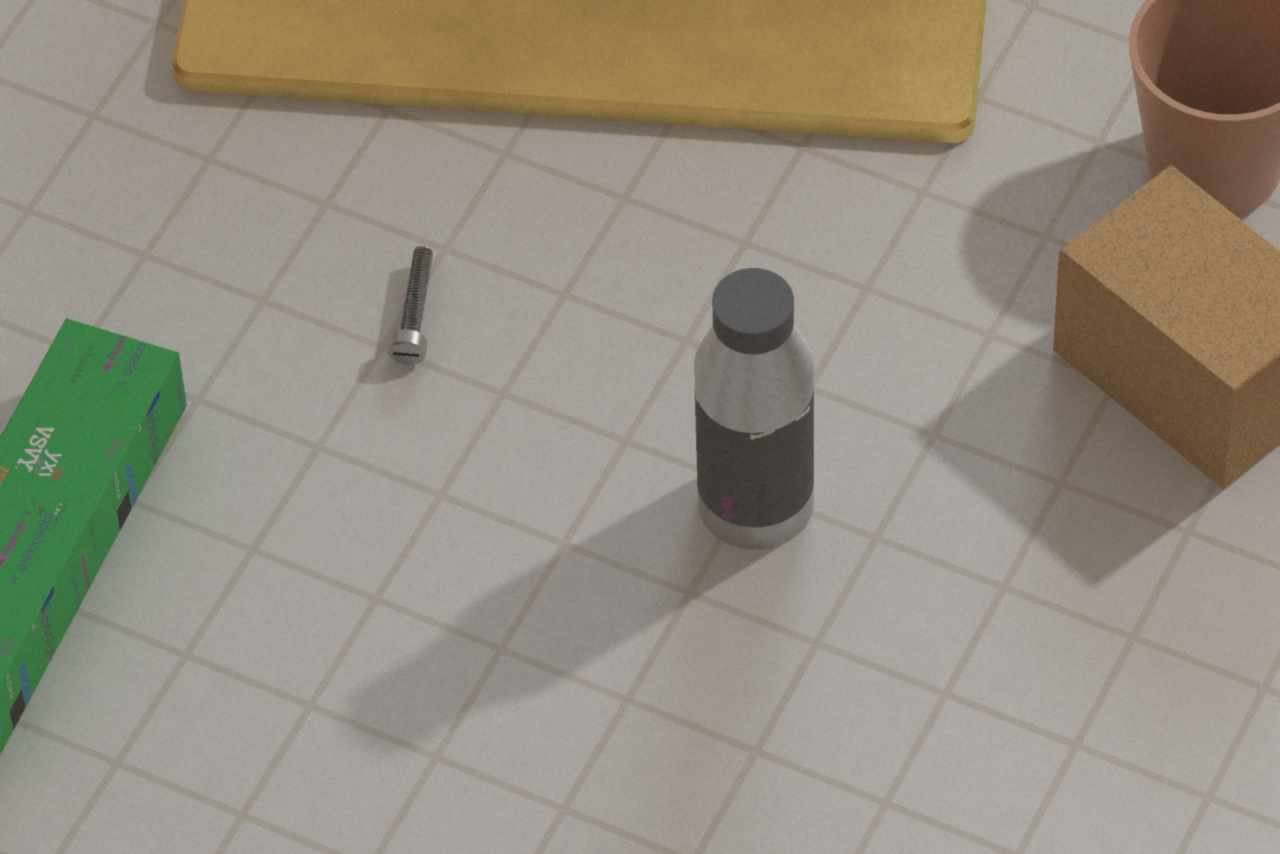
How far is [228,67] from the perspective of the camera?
7.613 ft

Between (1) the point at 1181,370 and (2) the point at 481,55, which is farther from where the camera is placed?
(2) the point at 481,55

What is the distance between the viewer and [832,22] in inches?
91.60

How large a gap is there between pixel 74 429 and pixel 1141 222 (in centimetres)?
41.5

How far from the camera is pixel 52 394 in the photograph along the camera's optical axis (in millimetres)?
2197

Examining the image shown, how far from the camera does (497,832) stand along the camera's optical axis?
6.957ft

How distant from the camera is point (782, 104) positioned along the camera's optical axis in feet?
7.554

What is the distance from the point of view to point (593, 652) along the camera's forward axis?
2.166 m

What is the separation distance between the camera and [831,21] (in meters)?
2.327

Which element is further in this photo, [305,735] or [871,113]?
[871,113]

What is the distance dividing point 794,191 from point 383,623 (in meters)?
0.259

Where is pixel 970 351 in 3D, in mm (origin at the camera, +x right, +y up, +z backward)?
(129, 29, -2243)

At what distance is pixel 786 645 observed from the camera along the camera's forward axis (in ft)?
7.105

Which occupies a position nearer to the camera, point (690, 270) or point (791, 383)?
point (791, 383)

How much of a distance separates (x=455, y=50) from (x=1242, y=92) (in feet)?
1.040

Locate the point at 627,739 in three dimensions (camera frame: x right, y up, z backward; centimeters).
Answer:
(-0.5, -11.7, -214.3)

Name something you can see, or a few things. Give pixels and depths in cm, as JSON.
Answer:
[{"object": "box", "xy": [1178, 322], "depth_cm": 216.8}, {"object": "bolt", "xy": [409, 334], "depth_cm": 223.6}]

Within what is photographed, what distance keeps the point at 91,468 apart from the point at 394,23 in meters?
0.261
